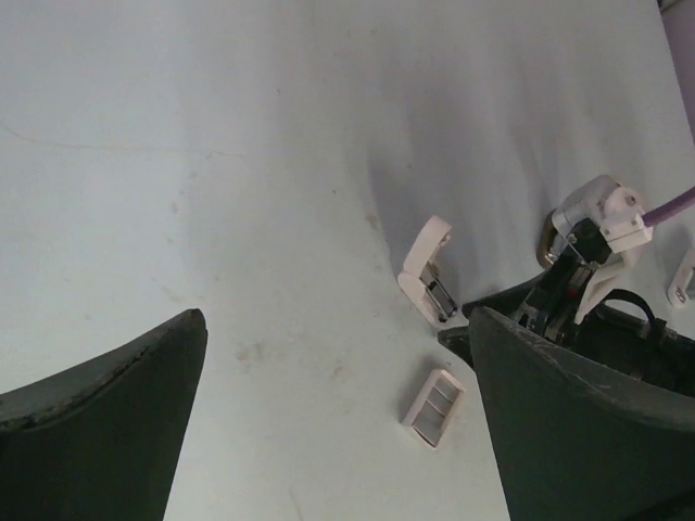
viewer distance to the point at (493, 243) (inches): 17.7
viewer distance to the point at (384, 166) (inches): 16.0
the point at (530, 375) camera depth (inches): 4.0
